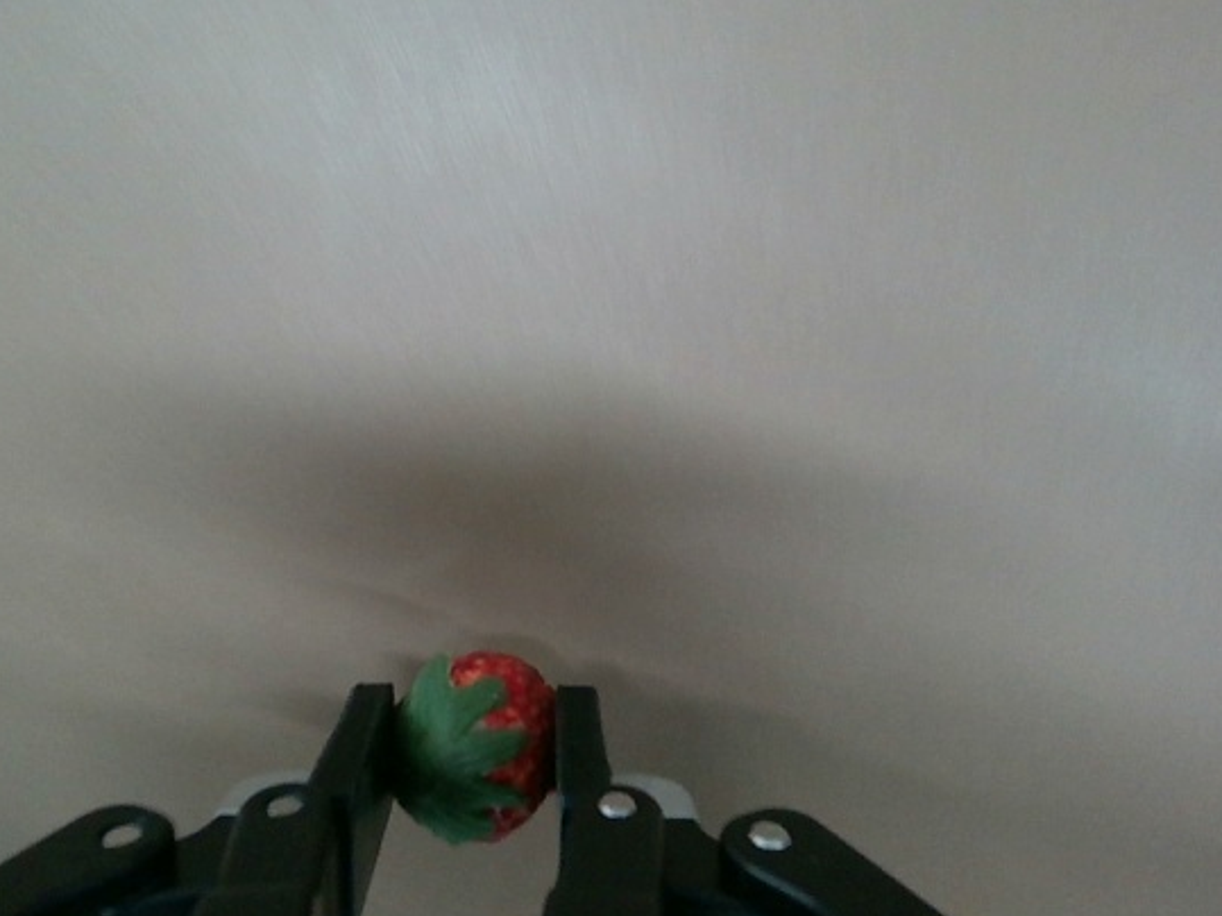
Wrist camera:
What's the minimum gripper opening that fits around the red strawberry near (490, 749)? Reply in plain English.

Measured across, the red strawberry near (490, 749) comes to 2.6 cm.

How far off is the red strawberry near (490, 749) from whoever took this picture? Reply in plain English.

The red strawberry near (490, 749) sits 13.8 cm from the camera.

